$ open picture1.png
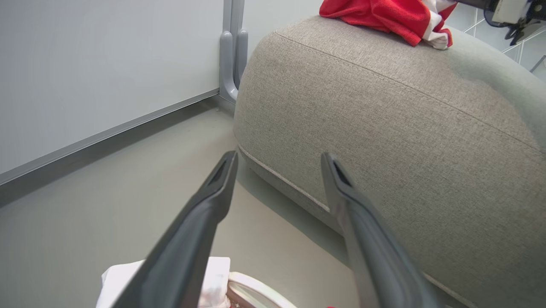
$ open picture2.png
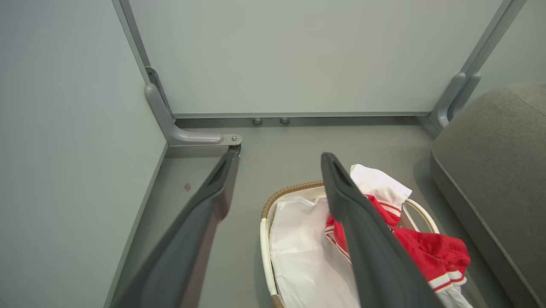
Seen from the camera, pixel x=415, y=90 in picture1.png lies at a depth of 233 mm.
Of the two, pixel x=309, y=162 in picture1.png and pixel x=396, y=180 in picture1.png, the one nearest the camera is pixel x=396, y=180 in picture1.png.
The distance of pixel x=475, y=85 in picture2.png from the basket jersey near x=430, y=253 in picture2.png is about 678 mm.
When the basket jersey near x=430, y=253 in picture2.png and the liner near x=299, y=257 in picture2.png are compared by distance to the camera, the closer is the basket jersey.
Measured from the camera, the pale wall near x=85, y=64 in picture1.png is 328 mm away.
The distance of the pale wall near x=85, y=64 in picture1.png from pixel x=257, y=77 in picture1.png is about 288 mm.
